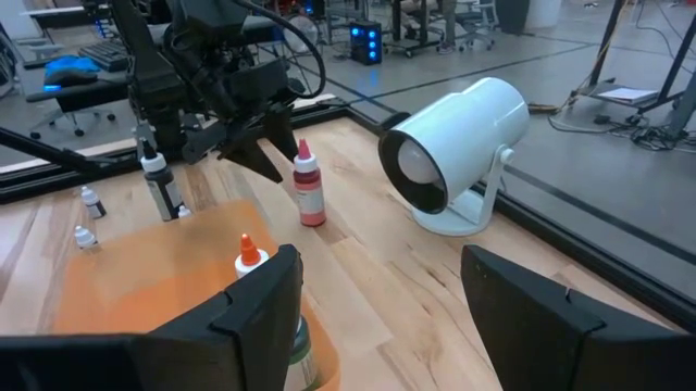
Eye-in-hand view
Question: How distant is the orange-tipped bottle at (252,256) from the gripper fingertips in meters? Answer in JSON.
Answer: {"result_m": 0.153}

